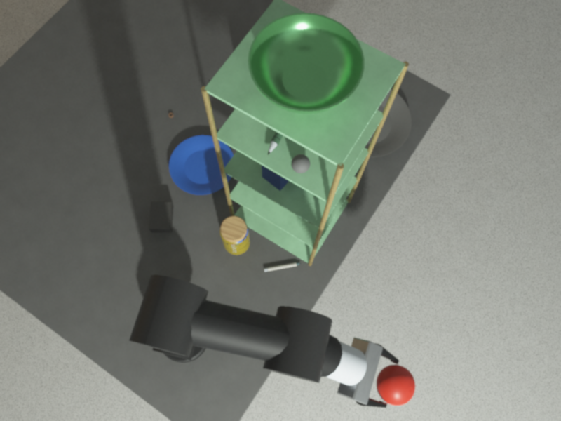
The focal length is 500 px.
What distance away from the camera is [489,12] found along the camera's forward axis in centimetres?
258.6

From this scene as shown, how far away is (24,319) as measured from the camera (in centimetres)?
203.5

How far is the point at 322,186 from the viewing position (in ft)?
2.960

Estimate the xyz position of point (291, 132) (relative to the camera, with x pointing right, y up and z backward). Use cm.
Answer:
(1.6, 11.8, -76.2)

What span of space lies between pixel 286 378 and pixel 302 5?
1.814 m

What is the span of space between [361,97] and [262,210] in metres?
0.497

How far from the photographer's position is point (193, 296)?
0.747 metres

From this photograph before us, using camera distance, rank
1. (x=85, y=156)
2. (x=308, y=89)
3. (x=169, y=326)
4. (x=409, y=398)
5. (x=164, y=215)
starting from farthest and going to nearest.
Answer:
(x=85, y=156), (x=164, y=215), (x=409, y=398), (x=308, y=89), (x=169, y=326)

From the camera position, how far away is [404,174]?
227.6 centimetres

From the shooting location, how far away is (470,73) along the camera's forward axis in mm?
2461

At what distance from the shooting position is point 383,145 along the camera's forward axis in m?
1.451

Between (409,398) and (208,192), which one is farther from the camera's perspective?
(208,192)

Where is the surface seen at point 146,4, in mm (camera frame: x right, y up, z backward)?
(-431, 661, -1614)

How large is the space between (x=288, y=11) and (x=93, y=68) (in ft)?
2.994

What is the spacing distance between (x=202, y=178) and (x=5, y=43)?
1711 millimetres

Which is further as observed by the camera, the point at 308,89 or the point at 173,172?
the point at 173,172

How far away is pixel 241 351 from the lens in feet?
2.532

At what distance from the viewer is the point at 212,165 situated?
1.427 metres

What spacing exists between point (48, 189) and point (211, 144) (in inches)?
18.39

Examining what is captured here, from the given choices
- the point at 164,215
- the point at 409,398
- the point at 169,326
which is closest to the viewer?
the point at 169,326

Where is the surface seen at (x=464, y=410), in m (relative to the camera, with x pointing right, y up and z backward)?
(0.714, -0.774, -1.950)

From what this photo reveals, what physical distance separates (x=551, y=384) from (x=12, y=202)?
203.5 centimetres
